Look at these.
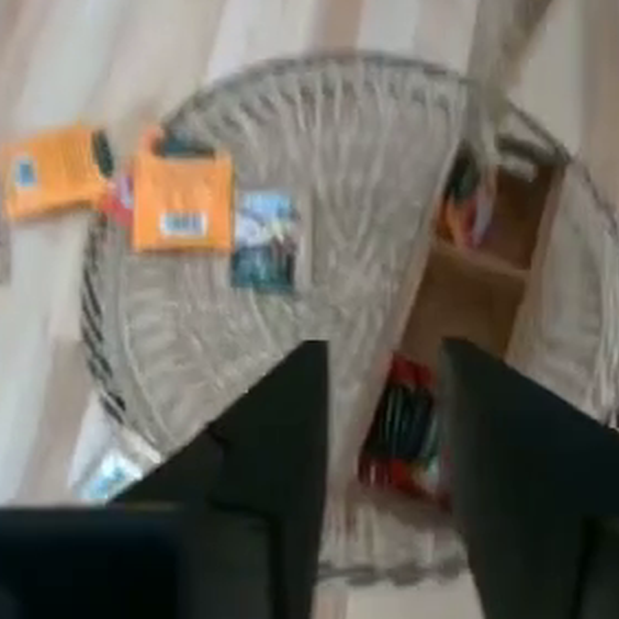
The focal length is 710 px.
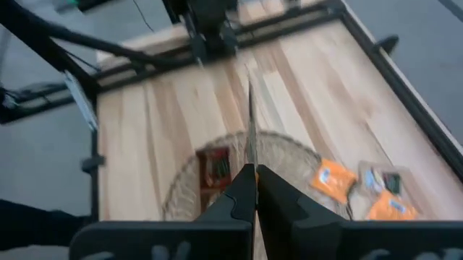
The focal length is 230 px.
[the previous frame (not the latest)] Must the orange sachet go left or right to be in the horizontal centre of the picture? right
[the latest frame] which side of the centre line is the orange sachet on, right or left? right
